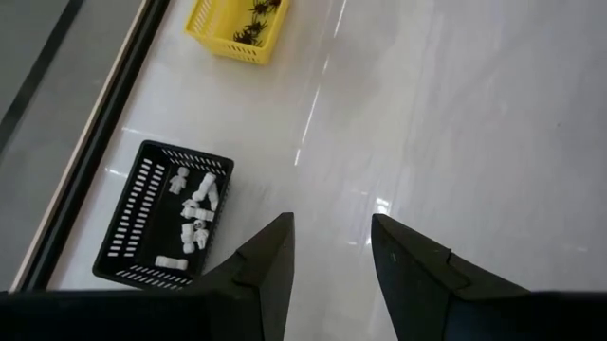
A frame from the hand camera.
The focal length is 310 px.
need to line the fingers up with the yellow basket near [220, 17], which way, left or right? left
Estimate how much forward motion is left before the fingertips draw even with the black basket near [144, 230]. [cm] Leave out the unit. 23.0
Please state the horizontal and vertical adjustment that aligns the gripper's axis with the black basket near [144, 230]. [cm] left: 20.9, down: 13.8
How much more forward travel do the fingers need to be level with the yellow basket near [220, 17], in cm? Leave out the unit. 39.9
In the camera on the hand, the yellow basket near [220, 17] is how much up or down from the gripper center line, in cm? up: 11.7
